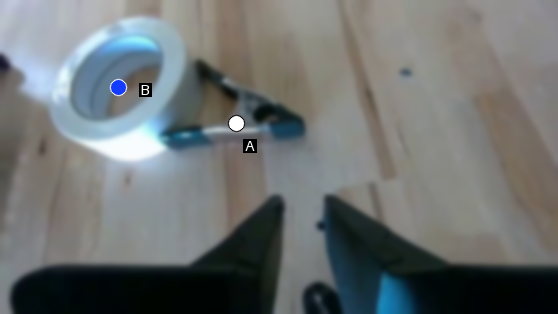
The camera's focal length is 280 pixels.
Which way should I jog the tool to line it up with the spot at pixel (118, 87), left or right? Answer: left
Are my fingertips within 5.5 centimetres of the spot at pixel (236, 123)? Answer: no
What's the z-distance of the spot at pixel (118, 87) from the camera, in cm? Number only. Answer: 26.1
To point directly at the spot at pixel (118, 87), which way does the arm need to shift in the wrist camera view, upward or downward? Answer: up
